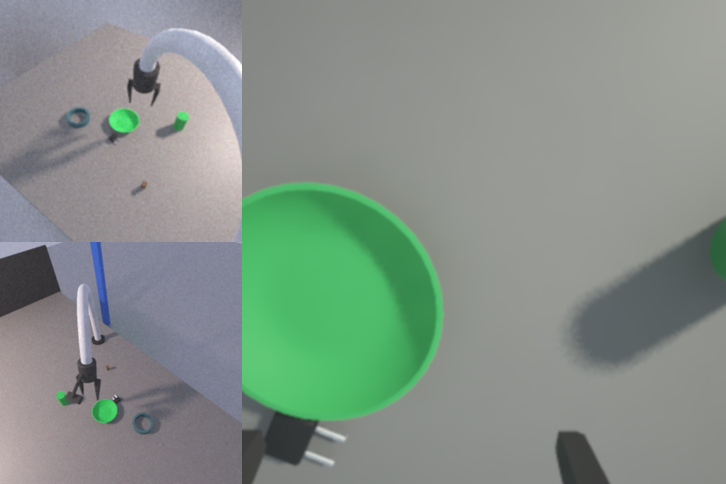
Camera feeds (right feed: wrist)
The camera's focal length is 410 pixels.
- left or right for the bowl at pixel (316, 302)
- Left
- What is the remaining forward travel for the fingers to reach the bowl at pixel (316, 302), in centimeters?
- 11.9 cm
